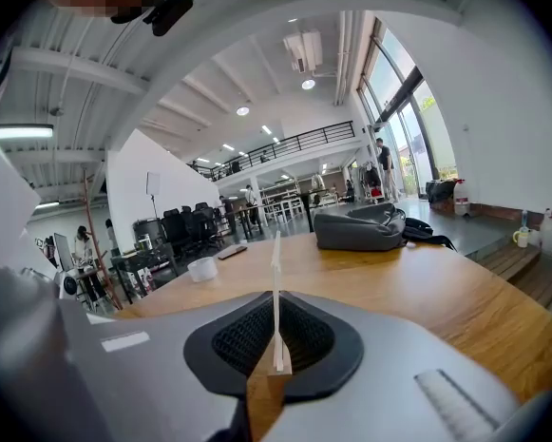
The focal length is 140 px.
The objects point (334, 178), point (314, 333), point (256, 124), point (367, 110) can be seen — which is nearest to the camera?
point (314, 333)

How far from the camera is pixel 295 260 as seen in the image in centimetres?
49.0

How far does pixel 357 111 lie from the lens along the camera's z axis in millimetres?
3916

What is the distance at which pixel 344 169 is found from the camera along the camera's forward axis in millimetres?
5628

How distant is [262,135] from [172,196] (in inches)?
165.06

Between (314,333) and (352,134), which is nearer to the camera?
(314,333)

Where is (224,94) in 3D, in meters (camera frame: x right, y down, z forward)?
(-1.907, -4.678, 4.125)

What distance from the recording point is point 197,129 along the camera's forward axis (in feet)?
16.918

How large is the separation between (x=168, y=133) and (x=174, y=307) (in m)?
7.202

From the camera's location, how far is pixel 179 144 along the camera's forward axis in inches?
208.49

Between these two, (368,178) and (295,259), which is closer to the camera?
(295,259)

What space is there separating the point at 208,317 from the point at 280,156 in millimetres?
6005

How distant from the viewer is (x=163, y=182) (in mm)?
3017

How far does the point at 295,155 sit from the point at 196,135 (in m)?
4.470

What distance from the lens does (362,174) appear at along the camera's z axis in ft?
14.379

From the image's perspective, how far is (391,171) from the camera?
3212 millimetres

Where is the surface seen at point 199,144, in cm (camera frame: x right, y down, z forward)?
(-334.5, -337.9, 544.1)

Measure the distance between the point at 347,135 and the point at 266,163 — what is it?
11.422 ft

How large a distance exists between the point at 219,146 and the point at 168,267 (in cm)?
513.9

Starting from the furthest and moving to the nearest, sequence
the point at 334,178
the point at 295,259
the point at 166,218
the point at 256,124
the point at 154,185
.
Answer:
1. the point at 334,178
2. the point at 256,124
3. the point at 166,218
4. the point at 154,185
5. the point at 295,259

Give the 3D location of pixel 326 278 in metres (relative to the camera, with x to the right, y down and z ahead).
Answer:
(0.126, 0.146, 0.336)

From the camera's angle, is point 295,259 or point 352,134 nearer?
point 295,259

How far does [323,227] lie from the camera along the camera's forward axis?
0.518 metres
